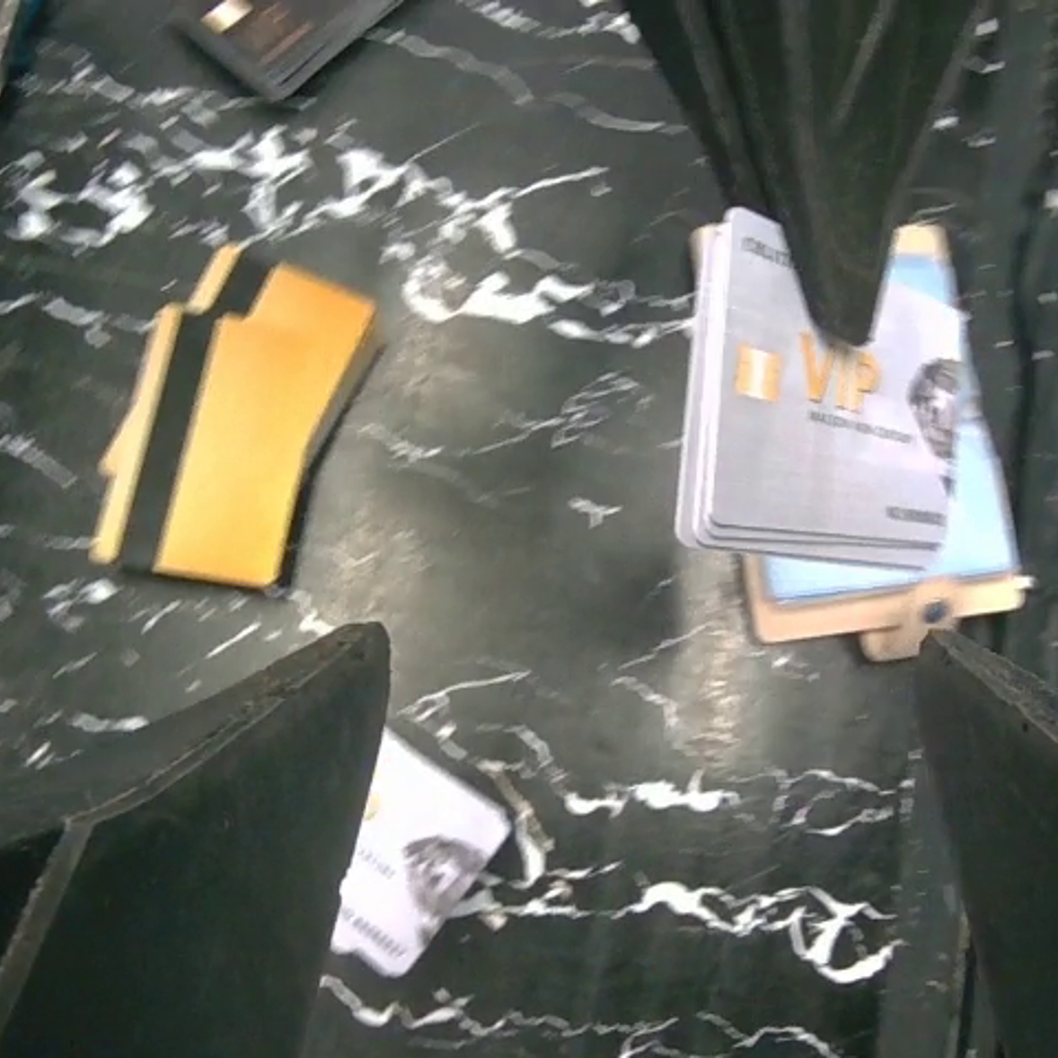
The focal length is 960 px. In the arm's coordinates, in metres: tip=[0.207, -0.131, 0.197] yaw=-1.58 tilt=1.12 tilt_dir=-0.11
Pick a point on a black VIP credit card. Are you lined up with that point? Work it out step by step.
Black VIP credit card: at (261, 45)
Where the gripper would land, going straight down: (547, 711)
Gap right in the image ~ -0.110 m
Gap up in the image ~ 0.232 m
Image right, in the arm's axes = (cos(yaw), sin(yaw)) = (cos(-1.58), sin(-1.58)) = (-0.009, -1.000)
Image up, in the arm's axes = (-sin(yaw), cos(yaw)) = (1.000, -0.009)
Move = gap right * image right + gap up * image up = -0.110 * (-0.009, -1.000) + 0.232 * (1.000, -0.009) = (0.233, 0.108) m
New position = tip + move = (0.207, -0.131) + (0.233, 0.108) = (0.440, -0.023) m
Length of the move = sqrt(0.233**2 + 0.108**2) = 0.257 m
Lined up (within 0.02 m)? 0.257 >= 0.02, so no
